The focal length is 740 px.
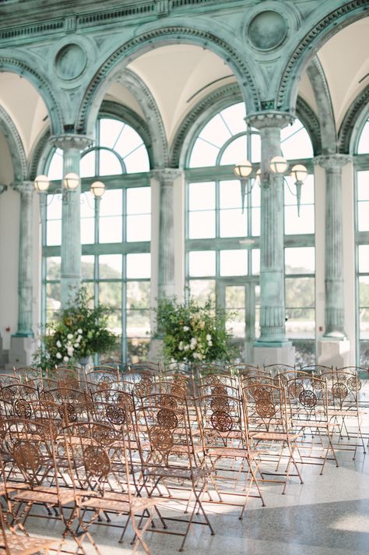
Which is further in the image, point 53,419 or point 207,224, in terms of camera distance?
point 207,224

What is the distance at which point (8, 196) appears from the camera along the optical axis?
75.4 ft

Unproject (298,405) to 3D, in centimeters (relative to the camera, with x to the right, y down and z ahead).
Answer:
(172, 193, 1110)

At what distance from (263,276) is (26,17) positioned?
25.9ft

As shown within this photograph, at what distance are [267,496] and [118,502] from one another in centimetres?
199

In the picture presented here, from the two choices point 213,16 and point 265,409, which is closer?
point 265,409

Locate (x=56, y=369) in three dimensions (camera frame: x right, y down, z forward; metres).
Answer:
(-1.73, 1.25, 9.97)

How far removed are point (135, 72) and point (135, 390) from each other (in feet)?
41.0

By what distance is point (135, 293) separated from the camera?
21.4 metres

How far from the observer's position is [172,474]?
5844 millimetres

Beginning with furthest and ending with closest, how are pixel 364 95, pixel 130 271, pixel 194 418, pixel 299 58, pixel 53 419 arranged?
pixel 130 271 > pixel 364 95 > pixel 299 58 > pixel 194 418 > pixel 53 419

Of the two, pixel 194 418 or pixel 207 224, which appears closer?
pixel 194 418

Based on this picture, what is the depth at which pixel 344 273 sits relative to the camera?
61.5ft

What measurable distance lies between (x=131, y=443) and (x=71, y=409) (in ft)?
2.26

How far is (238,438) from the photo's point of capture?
6.98 metres

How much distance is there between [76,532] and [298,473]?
2.60m

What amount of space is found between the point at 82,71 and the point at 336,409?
9359mm

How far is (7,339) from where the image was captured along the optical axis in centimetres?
2248

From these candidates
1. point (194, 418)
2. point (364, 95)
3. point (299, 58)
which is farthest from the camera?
point (364, 95)

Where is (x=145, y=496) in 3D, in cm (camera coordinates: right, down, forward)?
(-35, 195, 655)

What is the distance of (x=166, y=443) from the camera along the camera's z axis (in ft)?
19.3

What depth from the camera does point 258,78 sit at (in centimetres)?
1374

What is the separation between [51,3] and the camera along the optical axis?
1576 cm
